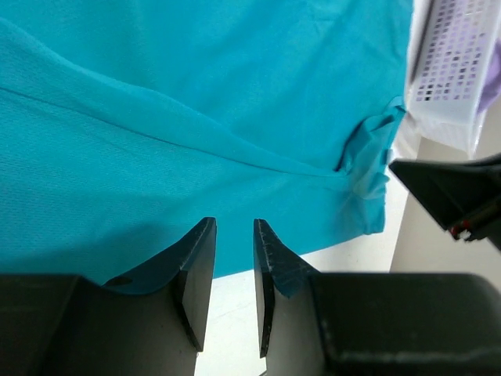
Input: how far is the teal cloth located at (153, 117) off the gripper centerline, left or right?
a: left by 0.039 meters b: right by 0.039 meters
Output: a: left by 0.039 meters
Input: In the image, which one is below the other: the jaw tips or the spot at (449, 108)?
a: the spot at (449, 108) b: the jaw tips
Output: b: the jaw tips
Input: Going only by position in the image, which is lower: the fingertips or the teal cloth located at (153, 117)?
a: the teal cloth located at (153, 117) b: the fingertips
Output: b: the fingertips
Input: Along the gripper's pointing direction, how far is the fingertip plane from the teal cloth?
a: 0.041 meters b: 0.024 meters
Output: a: 0.041 meters
